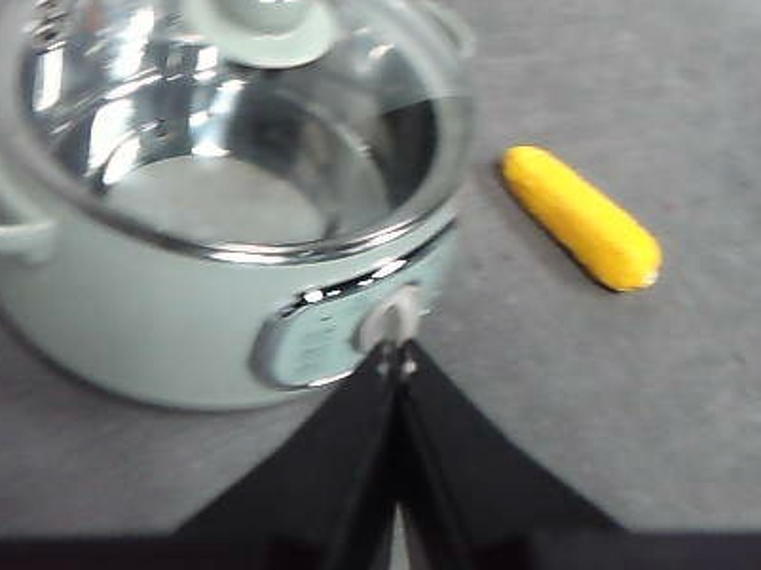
Input: Estimate how far from the lens the lid is.
1) 28 centimeters
2) 91 centimeters
3) 50 centimeters
4) 165 centimeters
Output: 3
Input: Relative to where the hand is now, is the pot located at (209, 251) left or right?
1) left
2) right
Output: 1
Input: distance from camera to the pot?
1) 34 centimeters
2) 22 centimeters
Output: 1
